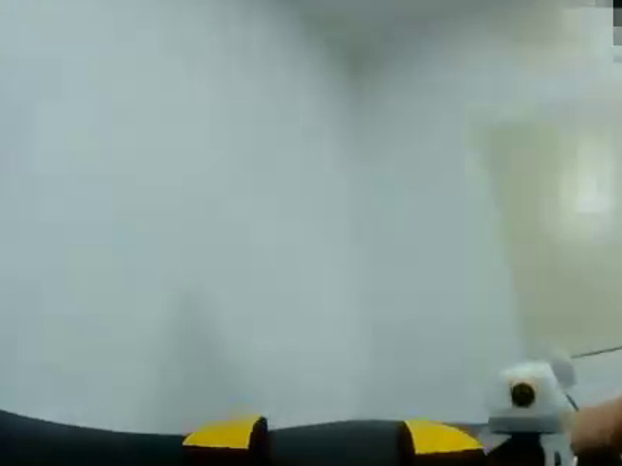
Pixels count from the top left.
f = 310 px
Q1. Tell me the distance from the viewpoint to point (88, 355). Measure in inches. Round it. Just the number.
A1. 17

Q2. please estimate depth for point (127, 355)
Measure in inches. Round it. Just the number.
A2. 19

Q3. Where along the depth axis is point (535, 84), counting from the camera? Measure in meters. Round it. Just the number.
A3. 0.81

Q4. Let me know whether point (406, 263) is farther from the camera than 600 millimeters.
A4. Yes.

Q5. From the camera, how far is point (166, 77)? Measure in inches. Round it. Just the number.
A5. 27

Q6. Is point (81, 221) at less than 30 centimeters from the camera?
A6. No.

